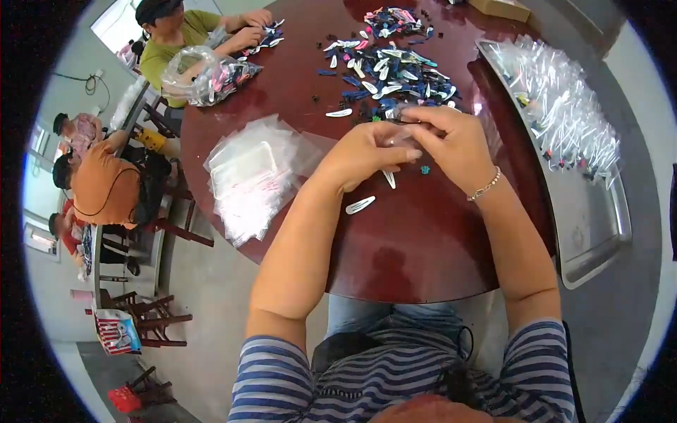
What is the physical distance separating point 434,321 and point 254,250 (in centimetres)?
41.1

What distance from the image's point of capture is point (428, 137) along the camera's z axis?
22.7 centimetres

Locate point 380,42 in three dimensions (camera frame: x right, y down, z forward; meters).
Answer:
(0.059, -0.423, 0.418)

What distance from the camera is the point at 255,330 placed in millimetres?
244

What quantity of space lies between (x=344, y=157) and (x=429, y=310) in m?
0.40

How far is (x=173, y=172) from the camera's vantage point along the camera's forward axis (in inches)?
48.83

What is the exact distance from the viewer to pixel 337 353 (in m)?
0.42

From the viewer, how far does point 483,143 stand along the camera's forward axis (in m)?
0.20

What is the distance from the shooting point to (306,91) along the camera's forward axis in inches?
16.11

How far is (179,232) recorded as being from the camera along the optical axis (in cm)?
131.4

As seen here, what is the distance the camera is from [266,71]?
45.5 cm

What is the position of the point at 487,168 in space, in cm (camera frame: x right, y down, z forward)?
(14.4, -4.8, 20.5)

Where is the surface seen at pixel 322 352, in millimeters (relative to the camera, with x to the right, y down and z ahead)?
(-83, 333, 432)

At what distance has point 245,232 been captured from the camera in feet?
1.11
